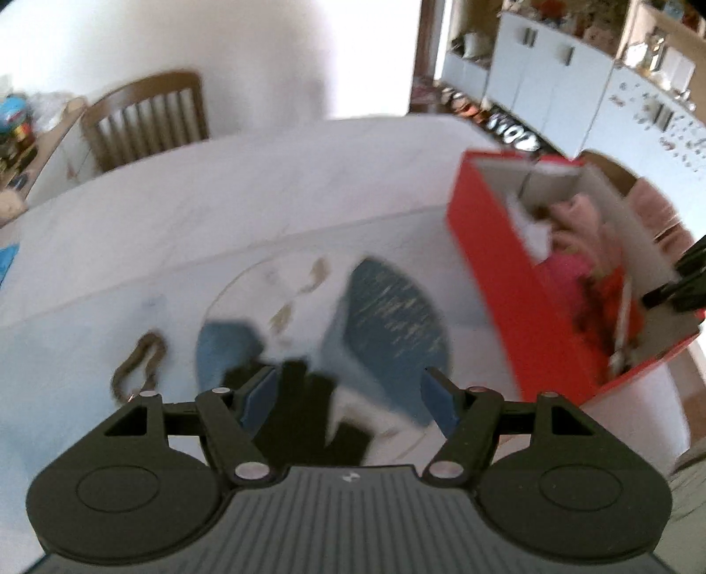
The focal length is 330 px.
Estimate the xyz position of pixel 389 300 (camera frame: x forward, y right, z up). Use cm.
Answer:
(33.6, 4.1, -0.7)

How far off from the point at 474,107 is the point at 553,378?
272.8 centimetres

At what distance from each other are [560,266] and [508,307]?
0.263ft

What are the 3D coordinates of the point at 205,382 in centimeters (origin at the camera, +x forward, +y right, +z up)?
(27.7, -13.3, -8.2)

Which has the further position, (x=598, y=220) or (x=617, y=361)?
(x=598, y=220)

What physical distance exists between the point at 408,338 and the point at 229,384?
6.80 inches

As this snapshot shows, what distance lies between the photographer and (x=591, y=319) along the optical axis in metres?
0.258

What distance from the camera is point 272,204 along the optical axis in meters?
0.417

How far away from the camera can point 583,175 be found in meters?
0.356

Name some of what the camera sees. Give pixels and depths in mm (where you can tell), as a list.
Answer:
- wooden chair (146, 119): 878 mm
- red cardboard box (499, 265): 295 mm
- white table (221, 221): 397 mm
- brown hair tie (137, 367)
- round blue-patterned mat (388, 318): 324 mm

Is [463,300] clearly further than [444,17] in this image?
No

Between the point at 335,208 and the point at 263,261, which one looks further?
the point at 335,208

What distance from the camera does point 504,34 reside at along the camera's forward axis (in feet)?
5.425

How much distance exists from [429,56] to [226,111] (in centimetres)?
245.0

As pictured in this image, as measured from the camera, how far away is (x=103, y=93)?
74.4 cm

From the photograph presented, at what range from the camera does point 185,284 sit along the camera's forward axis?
0.339m

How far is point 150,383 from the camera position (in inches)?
10.24

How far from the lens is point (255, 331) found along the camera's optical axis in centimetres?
31.0
